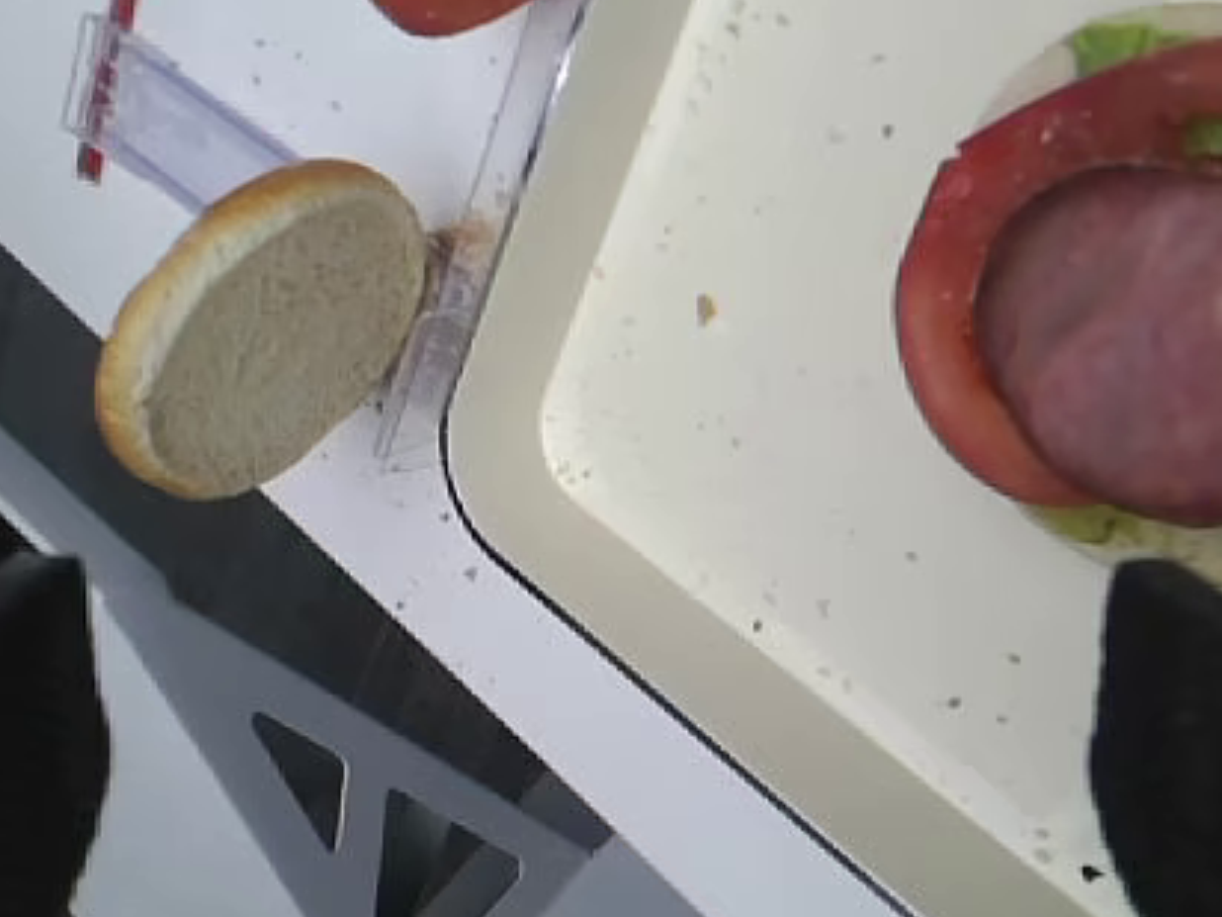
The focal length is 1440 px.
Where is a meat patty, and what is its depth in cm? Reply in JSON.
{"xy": [1181, 330], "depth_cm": 21.9}
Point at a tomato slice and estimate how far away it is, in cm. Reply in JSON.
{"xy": [1116, 120], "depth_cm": 23.2}
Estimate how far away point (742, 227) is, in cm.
30.8
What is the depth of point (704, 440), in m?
0.321
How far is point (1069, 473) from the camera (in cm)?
23.0
